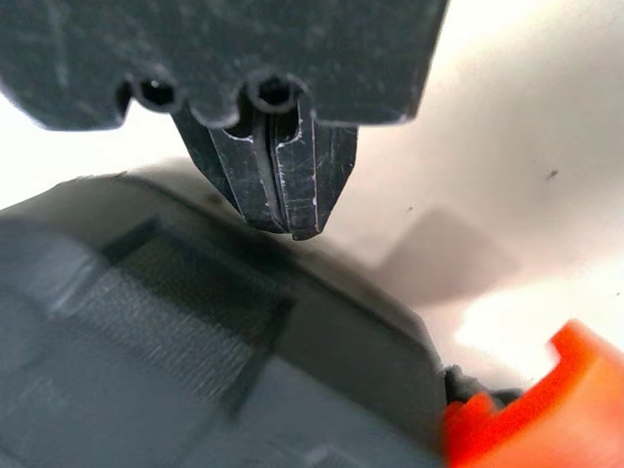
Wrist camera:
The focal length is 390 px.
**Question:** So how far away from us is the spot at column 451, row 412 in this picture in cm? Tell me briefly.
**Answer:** It's 7.3 cm away.

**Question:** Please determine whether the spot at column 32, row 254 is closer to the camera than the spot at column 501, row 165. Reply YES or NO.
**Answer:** YES.

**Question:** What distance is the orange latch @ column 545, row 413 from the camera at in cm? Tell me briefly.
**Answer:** It's about 5.9 cm away.

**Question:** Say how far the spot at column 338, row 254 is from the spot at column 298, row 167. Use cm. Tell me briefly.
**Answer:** roughly 5.6 cm

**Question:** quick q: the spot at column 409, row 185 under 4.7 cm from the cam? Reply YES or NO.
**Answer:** NO.

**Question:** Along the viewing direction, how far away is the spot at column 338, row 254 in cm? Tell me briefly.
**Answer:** Close to 11.9 cm.

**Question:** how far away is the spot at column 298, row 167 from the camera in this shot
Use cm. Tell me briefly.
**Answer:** The camera is 6.6 cm from the spot at column 298, row 167.

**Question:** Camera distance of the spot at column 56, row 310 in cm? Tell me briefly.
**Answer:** About 6.2 cm from the camera.

